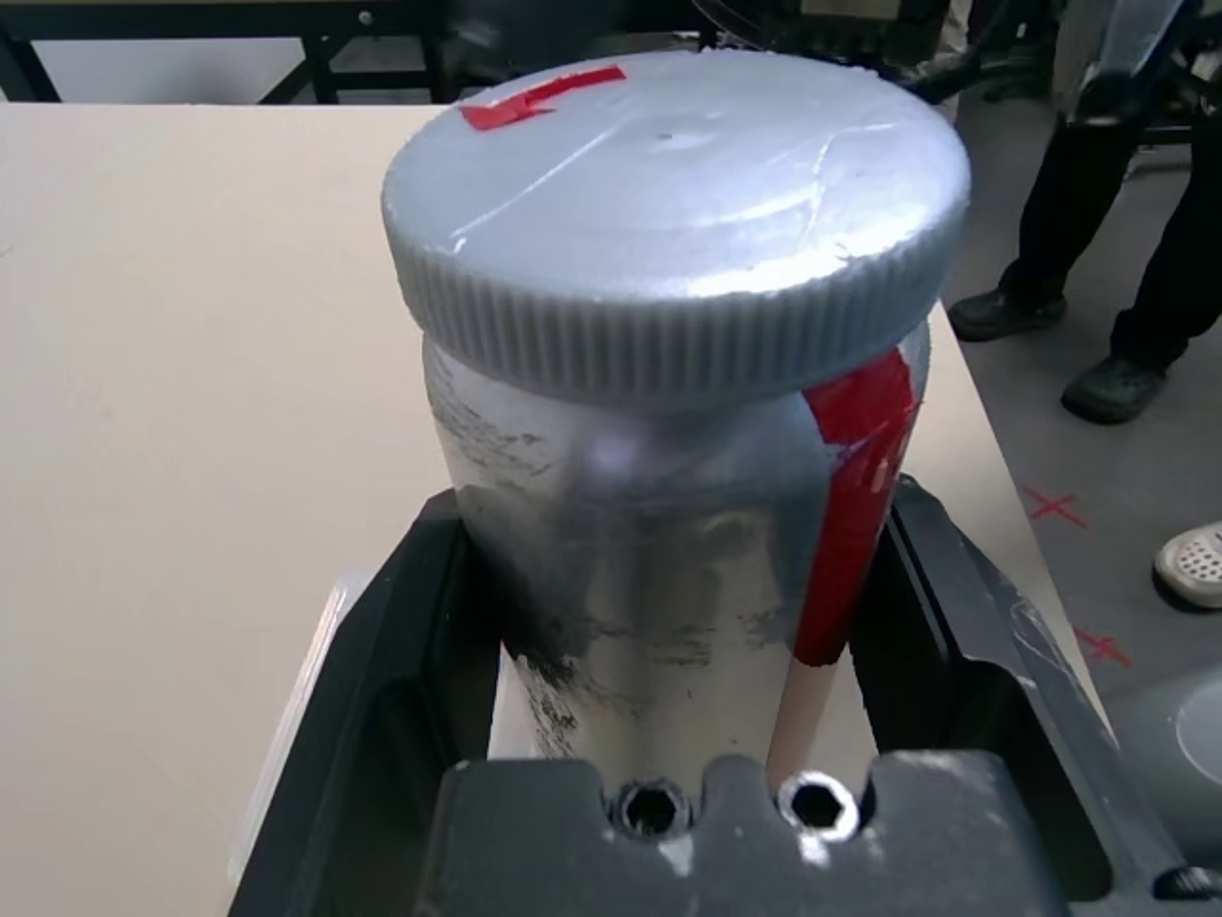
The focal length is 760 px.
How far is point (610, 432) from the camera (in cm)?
7.8
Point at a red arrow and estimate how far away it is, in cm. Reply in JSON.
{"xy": [510, 109], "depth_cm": 9.4}
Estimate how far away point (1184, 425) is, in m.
1.377
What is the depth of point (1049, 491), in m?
1.257
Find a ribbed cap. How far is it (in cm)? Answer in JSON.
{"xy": [715, 224], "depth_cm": 7.2}
